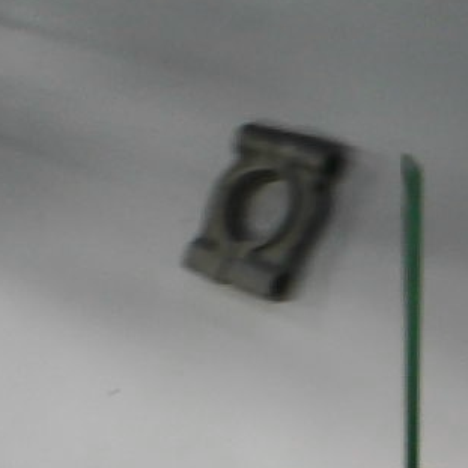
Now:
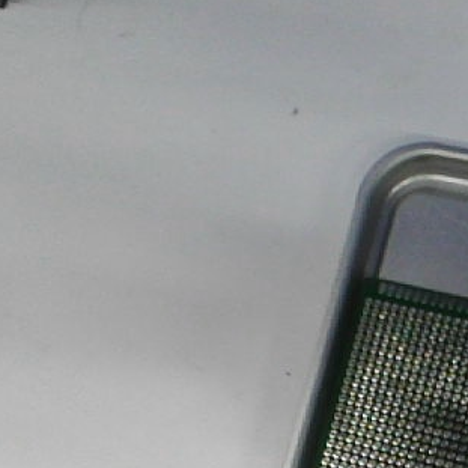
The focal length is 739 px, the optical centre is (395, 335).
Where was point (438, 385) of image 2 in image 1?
out of view
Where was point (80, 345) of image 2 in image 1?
[464, 251]
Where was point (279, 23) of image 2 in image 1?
out of view
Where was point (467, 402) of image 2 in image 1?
out of view
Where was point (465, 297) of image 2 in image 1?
out of view
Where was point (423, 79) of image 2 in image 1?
out of view
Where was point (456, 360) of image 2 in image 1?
out of view
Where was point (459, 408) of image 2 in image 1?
out of view
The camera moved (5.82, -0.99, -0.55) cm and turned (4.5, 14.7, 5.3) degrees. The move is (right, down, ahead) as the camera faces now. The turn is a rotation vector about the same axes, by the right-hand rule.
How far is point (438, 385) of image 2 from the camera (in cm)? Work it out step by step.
Same point in image 1: out of view, so can't triangulate
Depth by eye: about 20.4 cm
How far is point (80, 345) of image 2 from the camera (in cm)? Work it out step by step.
Same point in image 1: (464, 251)
Lens distortion: small
Corrected for the turn = (464, 251) rotated by (-4.5, -14.7, -5.3) degrees = (268, 312)
Parallax in x = 268 - 80 = 188 px
Pixels from centre = 268 - 395 = -127 px
Depth = (focal length * move right - pixels from centre * move ahead) / parallax = (739 * 5.82 - (-127) * (-0.55)) / 188 = (4300.98 - 69.85) / 188 = 4231.13 / 188 = 22.5 cm
